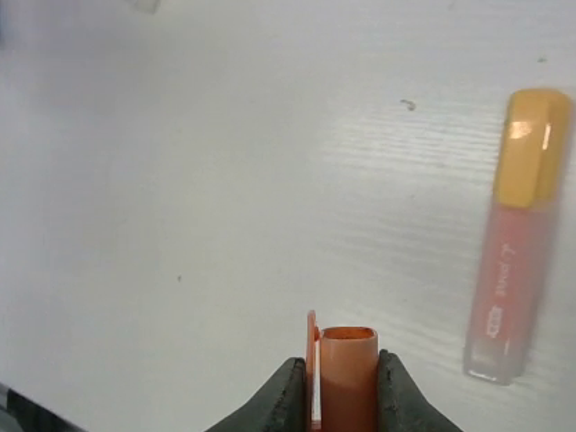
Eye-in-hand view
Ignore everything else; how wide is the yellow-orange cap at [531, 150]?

Best guess: 2.2 centimetres.

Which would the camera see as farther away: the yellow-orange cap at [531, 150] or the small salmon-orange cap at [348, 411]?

It would be the yellow-orange cap.

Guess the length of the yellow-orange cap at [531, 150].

About 4.2 centimetres, I think.

